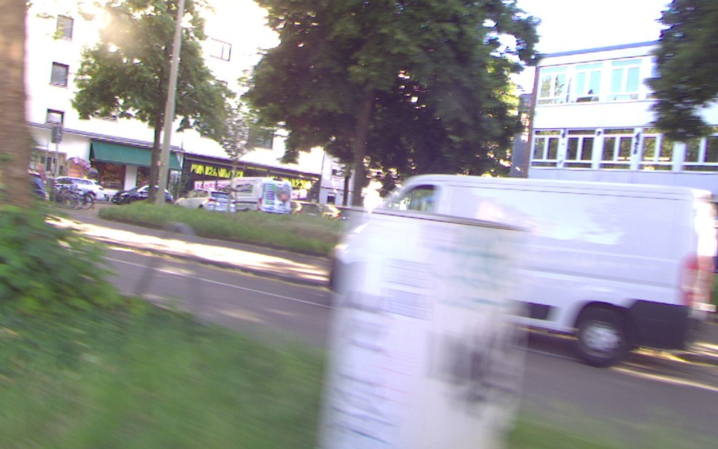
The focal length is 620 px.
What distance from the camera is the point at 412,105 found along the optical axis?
20272 millimetres

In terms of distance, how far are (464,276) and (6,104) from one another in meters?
4.52

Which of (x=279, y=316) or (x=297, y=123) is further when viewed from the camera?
(x=297, y=123)

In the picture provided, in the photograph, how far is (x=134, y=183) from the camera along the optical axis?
4426 cm

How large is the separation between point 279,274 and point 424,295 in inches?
424

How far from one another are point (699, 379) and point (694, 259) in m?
1.54

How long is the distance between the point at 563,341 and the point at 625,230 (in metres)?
2.44

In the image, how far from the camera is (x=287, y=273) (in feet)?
44.2

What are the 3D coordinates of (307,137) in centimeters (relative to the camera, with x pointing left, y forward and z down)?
(164, 2041, -273)

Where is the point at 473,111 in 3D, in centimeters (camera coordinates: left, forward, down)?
(-308, 1649, -290)

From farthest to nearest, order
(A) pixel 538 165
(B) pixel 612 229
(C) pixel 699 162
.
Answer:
(A) pixel 538 165 → (C) pixel 699 162 → (B) pixel 612 229

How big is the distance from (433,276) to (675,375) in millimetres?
6132

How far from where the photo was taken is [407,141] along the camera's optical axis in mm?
20002

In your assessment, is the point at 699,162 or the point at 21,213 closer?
the point at 21,213

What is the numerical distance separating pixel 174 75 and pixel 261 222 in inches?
315

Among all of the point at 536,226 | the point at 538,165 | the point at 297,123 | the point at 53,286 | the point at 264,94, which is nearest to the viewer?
the point at 53,286

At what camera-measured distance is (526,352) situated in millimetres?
7774

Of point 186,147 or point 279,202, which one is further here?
point 186,147

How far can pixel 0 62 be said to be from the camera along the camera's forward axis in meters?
5.42

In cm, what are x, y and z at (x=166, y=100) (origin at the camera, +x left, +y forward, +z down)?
(908, 3005, -565)

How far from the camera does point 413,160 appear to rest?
19880mm

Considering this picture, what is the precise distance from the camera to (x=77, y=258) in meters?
6.45

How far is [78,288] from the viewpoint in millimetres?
5490
